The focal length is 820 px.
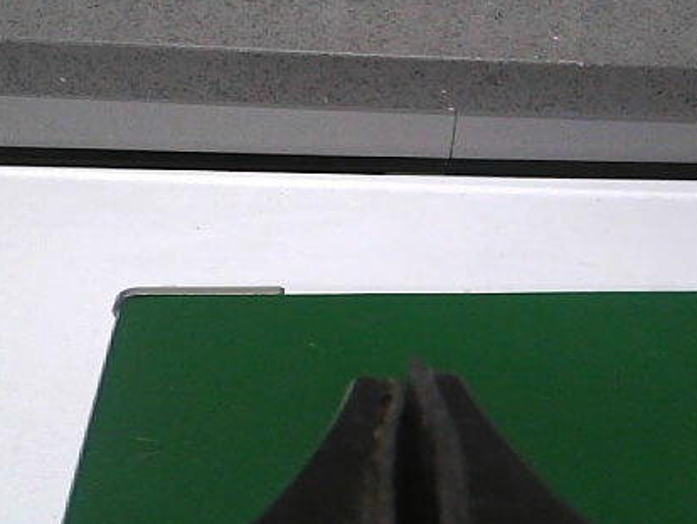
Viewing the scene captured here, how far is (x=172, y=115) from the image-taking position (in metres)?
0.564

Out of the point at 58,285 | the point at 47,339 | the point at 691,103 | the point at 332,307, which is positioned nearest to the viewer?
the point at 332,307

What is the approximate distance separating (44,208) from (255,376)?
0.844 ft

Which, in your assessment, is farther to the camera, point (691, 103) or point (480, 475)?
point (691, 103)

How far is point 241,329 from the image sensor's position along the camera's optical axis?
388 millimetres

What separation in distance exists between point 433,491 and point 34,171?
1.790 ft

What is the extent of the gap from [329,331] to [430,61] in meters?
0.218

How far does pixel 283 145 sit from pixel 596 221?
0.224m

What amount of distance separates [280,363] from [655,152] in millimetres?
353

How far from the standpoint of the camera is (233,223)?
1.797 feet

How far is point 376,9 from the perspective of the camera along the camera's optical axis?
1.859 feet

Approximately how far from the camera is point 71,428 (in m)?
0.430

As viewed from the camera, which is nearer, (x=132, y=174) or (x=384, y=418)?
(x=384, y=418)

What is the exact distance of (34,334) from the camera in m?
0.475

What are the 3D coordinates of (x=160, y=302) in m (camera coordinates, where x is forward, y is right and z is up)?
(0.399, -0.088, -0.019)

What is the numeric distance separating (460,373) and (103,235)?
26.6cm

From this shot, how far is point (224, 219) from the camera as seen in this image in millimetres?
549

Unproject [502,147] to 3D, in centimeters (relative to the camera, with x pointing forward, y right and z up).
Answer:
(58.3, 11.0, 8.2)

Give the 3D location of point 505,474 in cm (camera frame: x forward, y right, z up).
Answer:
(8.6, 1.7, -2.2)

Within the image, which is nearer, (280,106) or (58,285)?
(58,285)

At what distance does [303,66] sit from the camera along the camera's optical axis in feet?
1.731

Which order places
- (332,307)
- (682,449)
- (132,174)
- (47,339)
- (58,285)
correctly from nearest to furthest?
(682,449), (332,307), (47,339), (58,285), (132,174)

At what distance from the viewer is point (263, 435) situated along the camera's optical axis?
347mm
